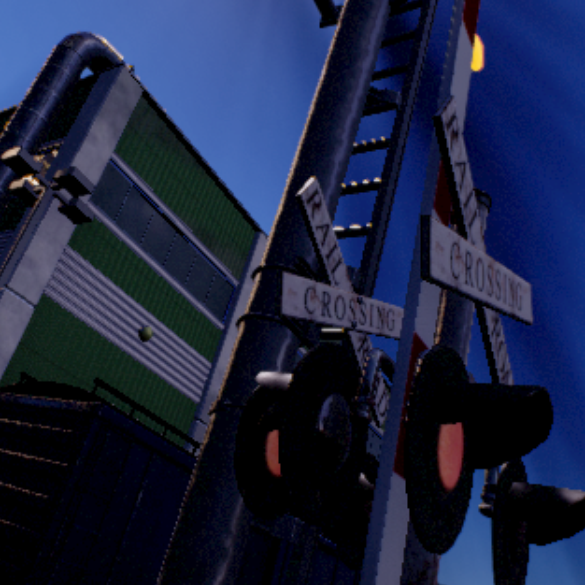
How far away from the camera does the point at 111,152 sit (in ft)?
52.8

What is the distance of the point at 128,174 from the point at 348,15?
12574 mm

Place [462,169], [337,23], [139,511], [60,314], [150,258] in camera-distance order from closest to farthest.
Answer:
[462,169], [337,23], [139,511], [60,314], [150,258]

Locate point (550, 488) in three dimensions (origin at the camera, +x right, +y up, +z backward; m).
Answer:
(1.24, -0.96, -3.12)

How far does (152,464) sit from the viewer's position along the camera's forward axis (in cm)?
1023

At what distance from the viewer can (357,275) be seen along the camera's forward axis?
180 inches

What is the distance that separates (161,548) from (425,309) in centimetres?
928

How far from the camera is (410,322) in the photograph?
9.01 feet

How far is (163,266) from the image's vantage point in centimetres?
1820

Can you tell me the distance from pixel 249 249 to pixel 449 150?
1937 centimetres

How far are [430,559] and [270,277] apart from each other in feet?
6.96

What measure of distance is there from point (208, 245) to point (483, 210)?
55.6ft

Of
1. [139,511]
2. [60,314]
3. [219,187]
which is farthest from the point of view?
[219,187]

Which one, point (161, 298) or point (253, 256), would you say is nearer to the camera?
point (161, 298)

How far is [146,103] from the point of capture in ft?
58.1

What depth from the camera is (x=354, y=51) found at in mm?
5271

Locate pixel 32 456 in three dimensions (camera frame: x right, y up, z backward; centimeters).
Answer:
(-432, -273, -942)

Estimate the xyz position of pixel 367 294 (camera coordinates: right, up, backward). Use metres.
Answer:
(0.54, -0.01, -4.63)

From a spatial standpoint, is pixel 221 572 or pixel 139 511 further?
pixel 139 511

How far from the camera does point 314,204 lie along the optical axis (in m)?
3.63

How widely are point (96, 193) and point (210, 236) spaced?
4933 millimetres

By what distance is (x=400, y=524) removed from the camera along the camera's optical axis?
99.0 inches

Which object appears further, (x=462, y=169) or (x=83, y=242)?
(x=83, y=242)
